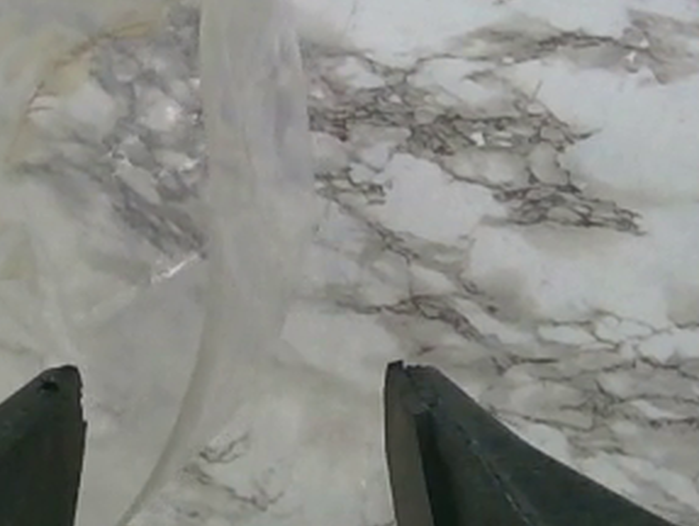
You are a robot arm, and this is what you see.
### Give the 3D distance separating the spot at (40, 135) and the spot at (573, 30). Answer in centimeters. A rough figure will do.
30 cm

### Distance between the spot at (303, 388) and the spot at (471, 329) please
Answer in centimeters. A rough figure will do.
8 cm

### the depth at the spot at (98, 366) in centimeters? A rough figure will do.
47 cm

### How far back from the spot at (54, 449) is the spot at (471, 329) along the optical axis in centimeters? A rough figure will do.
32 cm

